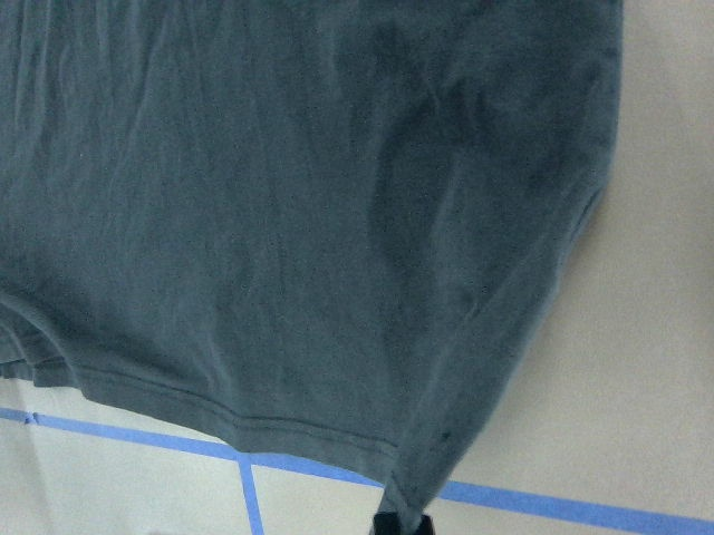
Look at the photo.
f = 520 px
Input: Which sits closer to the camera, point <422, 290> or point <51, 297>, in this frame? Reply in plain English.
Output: Weighing point <422, 290> against point <51, 297> for camera distance, the nearer is point <422, 290>.
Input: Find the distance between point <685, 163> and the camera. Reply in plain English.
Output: In camera coordinates, point <685, 163> has a depth of 6.8 inches.
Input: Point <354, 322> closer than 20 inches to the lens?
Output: yes
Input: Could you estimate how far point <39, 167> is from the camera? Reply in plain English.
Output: The estimated depth of point <39, 167> from the camera is 13.8 inches.
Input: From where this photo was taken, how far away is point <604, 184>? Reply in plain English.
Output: Seen from the camera, point <604, 184> lies at a depth of 7.3 inches.
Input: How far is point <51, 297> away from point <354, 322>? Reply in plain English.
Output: The real-world distance between point <51, 297> and point <354, 322> is approximately 9.7 inches.
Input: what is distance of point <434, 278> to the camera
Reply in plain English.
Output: The camera is separated from point <434, 278> by 8.8 inches.
